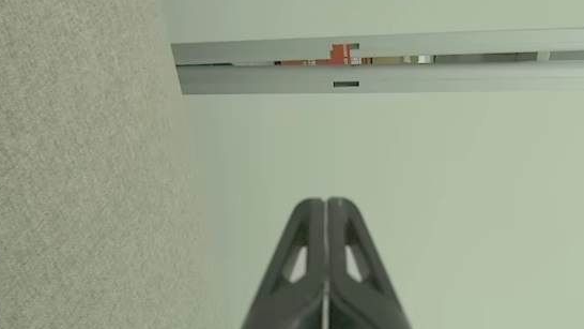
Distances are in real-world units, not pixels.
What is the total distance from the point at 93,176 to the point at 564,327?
947 millimetres

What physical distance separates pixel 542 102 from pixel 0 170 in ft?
2.181

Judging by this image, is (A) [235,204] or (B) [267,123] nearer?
(B) [267,123]

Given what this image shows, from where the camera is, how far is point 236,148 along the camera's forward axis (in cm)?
78.0

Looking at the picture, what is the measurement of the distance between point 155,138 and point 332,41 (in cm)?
37.9

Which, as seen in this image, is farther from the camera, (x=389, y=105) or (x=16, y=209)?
(x=389, y=105)

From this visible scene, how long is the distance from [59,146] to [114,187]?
55 mm

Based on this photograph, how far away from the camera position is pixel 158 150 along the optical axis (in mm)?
355

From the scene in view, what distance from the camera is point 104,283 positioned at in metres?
0.275

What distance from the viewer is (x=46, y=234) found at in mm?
229

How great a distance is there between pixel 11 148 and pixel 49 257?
52 millimetres

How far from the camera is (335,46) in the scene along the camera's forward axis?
67.6cm

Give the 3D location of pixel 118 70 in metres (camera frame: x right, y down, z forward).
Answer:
(-0.097, -0.054, 0.300)

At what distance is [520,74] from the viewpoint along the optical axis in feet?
2.204

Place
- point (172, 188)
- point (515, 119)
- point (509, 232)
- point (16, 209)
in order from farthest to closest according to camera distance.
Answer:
point (509, 232) > point (515, 119) > point (172, 188) > point (16, 209)

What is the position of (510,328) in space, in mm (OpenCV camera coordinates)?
(411, 305, 947)

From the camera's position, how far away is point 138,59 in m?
0.329

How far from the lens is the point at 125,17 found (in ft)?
1.029

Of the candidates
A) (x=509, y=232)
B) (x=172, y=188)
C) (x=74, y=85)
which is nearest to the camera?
(x=74, y=85)

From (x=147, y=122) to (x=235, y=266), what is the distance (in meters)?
0.607

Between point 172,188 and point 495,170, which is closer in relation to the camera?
point 172,188

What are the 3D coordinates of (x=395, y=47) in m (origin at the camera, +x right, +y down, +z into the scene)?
(0.133, -0.149, 0.665)

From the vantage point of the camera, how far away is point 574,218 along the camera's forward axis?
788 mm
